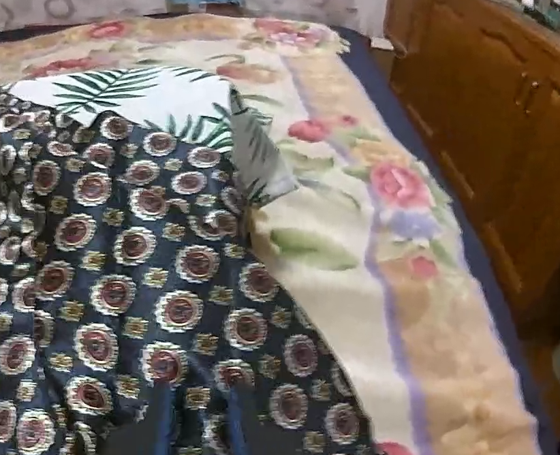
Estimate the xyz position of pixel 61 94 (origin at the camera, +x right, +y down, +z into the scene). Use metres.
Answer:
(-0.147, -0.099, 0.255)

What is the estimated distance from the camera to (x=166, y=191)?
0.589ft

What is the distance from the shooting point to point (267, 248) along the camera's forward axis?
52.1 cm

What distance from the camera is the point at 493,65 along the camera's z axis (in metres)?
1.125

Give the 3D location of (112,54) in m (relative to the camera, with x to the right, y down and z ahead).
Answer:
(-0.431, -0.486, 1.007)

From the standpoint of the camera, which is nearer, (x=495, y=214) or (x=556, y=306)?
(x=556, y=306)

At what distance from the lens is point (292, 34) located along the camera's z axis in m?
1.175

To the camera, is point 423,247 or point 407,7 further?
point 407,7

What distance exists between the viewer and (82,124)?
229mm

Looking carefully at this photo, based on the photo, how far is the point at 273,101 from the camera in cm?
84.5

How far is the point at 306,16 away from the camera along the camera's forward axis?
1.818m

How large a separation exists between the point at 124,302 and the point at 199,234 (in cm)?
4.1

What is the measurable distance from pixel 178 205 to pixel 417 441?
1.124 ft

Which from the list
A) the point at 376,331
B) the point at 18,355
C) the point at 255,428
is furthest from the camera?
the point at 376,331

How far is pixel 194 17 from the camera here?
1202 millimetres

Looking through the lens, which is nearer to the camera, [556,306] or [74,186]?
[74,186]

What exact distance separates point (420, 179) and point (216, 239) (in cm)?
61.0

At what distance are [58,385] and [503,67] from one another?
1353mm

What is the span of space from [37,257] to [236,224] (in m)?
0.083

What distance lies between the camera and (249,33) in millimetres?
1140

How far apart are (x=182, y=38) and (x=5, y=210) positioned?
1.079 m

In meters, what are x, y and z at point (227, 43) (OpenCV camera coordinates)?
(-0.124, -0.518, 1.087)

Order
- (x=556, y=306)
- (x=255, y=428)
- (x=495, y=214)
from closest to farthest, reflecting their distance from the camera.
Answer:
(x=255, y=428)
(x=556, y=306)
(x=495, y=214)
